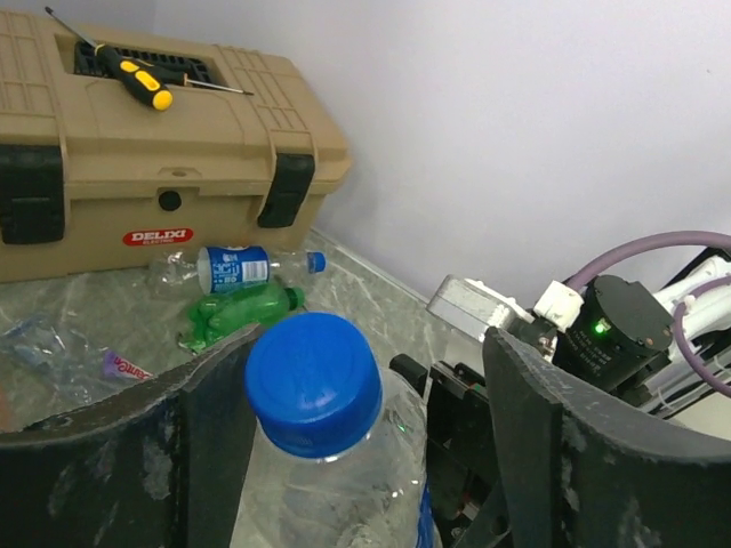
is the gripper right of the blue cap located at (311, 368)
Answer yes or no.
Yes
